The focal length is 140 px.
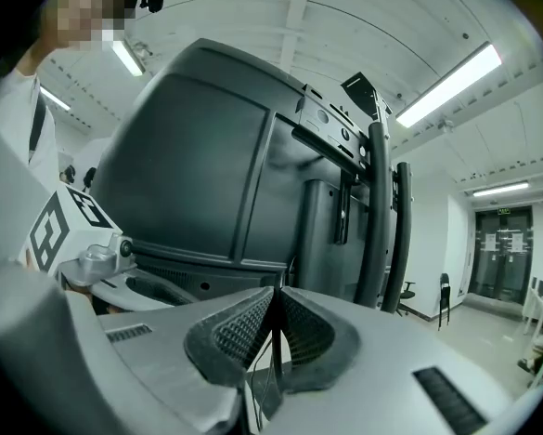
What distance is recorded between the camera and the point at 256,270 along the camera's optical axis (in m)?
0.241

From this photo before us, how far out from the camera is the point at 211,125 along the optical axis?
22.3cm

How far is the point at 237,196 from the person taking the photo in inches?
9.43

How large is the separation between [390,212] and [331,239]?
139 mm

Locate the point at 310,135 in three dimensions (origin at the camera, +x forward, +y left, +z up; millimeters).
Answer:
(212, -64, 139)

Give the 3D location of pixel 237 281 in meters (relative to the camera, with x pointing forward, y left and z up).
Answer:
(0.203, 0.053, -0.097)

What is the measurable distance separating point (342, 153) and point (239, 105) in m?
0.234

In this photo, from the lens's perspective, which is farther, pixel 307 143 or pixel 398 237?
pixel 398 237

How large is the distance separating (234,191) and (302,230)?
157mm

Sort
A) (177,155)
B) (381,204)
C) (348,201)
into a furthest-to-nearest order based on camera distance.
(348,201) > (381,204) > (177,155)

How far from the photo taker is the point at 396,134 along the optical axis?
1.470 metres

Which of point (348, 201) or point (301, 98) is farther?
point (348, 201)

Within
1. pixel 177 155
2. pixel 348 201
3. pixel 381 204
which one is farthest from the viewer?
pixel 348 201

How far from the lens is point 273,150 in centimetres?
27.5

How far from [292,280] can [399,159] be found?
2762mm

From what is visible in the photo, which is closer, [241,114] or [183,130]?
[183,130]

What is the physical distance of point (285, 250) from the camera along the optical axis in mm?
276

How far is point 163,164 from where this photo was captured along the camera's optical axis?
0.623 ft

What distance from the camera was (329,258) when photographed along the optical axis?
0.285m

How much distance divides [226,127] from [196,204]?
15.4 cm

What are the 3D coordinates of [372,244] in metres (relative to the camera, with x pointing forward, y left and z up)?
(0.245, -0.206, -0.056)

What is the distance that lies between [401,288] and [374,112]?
0.744 m

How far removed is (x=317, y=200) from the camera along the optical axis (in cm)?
28.7
